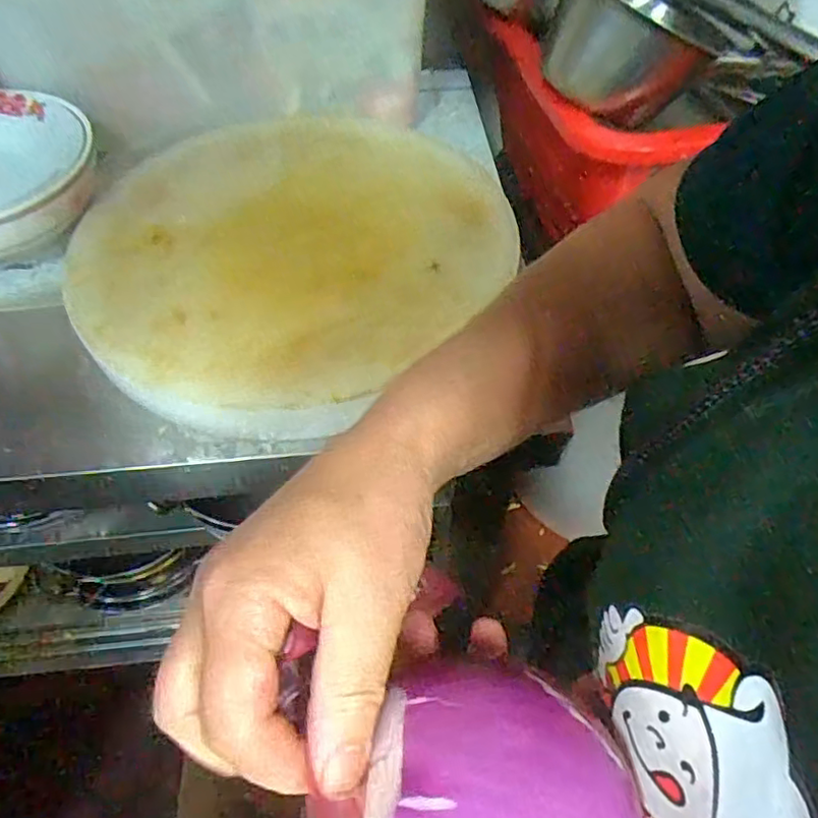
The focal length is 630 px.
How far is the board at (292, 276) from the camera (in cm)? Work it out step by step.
Edges: (63, 271), (517, 271)
Real size ≈ 39.9 cm
Size in pixels = 517 − 63 = 454 px
Distance from the camera = focal length × real size / size in pixels = 630 × 39.9 / 454 = 55.4 cm
